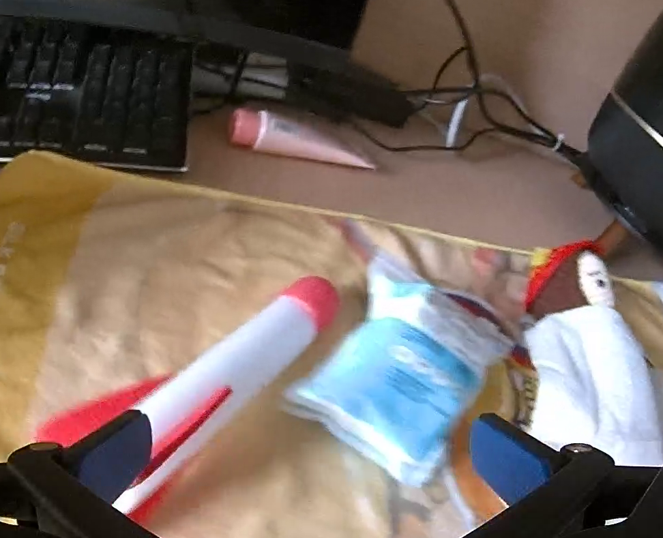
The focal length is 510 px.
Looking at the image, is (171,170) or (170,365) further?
(171,170)

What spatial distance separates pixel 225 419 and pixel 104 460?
105 mm

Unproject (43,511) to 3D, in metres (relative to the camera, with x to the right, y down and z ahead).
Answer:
(-0.047, 0.040, 0.067)

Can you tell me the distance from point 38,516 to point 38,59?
354mm

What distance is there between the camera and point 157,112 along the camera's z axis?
33.5cm

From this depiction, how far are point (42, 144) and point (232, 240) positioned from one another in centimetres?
14.6

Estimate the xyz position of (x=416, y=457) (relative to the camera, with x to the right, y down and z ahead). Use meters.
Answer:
(0.039, 0.085, 0.218)

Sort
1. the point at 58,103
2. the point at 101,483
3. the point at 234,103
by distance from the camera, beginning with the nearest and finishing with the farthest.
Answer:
the point at 101,483, the point at 58,103, the point at 234,103

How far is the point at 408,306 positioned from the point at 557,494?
0.182 m

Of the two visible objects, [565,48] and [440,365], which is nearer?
[440,365]

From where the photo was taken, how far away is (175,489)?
19.3 centimetres

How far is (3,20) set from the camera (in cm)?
31.2

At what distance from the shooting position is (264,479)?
0.211 metres

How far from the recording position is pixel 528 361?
1.062 ft

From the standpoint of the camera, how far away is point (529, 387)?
0.307 m

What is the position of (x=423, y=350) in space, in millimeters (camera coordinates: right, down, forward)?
(44, 38, 237)

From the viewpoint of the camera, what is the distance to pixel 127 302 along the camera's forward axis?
0.840ft

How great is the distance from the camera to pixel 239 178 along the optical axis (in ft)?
1.193

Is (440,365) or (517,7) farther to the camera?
(517,7)

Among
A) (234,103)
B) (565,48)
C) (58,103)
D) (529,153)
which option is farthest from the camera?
(529,153)

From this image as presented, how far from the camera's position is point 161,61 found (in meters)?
0.355

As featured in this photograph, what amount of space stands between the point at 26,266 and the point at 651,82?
52.0 cm

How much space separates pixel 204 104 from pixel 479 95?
0.259 m
